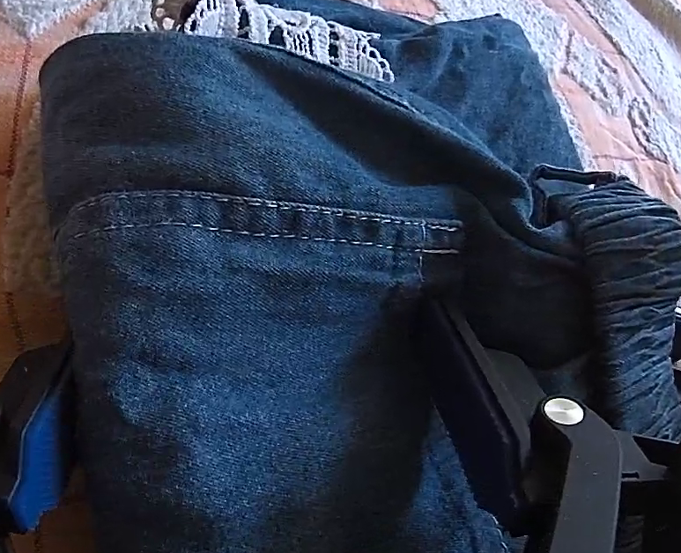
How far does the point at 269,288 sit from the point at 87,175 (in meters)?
0.04

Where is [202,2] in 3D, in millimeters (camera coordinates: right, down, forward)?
(-31, -62, 110)

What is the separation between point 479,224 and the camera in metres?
0.12

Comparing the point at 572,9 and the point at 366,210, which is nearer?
the point at 366,210

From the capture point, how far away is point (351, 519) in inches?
3.61

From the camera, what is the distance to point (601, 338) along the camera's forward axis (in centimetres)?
11.1

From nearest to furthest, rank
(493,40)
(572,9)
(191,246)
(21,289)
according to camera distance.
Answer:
(191,246) < (21,289) < (493,40) < (572,9)

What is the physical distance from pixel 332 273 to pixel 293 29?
6.8 cm

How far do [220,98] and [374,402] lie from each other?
0.211 feet

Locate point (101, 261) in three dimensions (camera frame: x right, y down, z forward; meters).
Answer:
(-0.038, -0.001, 0.081)

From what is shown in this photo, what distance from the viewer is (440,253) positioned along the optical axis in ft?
0.37

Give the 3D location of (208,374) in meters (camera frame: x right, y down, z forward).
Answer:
(-0.021, 0.017, 0.087)

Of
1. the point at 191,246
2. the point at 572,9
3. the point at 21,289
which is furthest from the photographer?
the point at 572,9

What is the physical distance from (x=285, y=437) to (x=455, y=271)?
0.05 m

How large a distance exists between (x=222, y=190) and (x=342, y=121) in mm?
35

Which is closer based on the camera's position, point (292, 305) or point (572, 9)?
point (292, 305)

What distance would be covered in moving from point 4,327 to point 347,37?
114 millimetres

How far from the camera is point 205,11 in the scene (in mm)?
109

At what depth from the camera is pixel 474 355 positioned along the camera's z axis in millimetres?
98

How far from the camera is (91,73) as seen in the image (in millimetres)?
89

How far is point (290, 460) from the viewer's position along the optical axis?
0.09m

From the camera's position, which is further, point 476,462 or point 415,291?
point 415,291

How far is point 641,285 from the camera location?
0.368 ft
